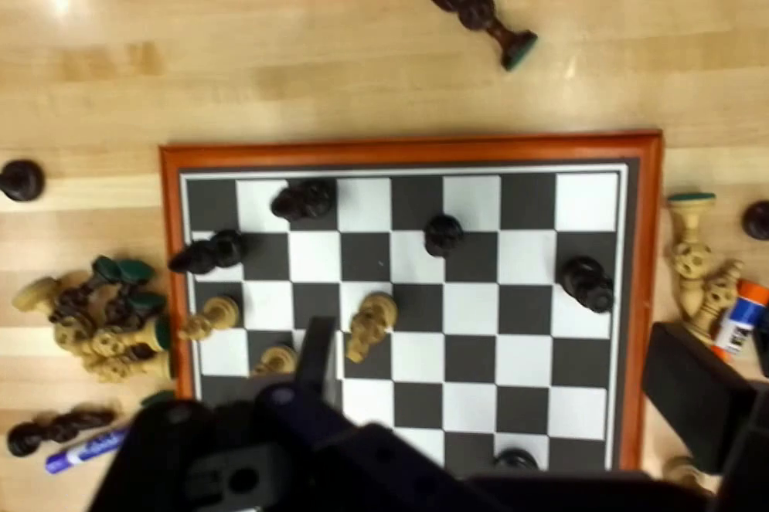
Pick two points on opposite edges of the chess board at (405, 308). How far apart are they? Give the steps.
Real span: about 37.4 cm
Edges: (172, 315), (649, 301)
Span in the image = sqrt((649 - 172)^2 + (315 - 301)^2) = 477 px
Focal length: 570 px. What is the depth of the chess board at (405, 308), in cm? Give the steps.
Distance from the camera = focal length * real span / span in the image = 570 * 37.4 / 477 = 44.7 cm
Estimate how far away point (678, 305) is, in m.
0.416
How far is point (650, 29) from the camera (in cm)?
38.7
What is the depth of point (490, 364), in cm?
43.2
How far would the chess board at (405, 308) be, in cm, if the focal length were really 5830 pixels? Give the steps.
Distance from the camera = focal length * real span / span in the image = 5830 * 37.4 / 477 = 457.1 cm
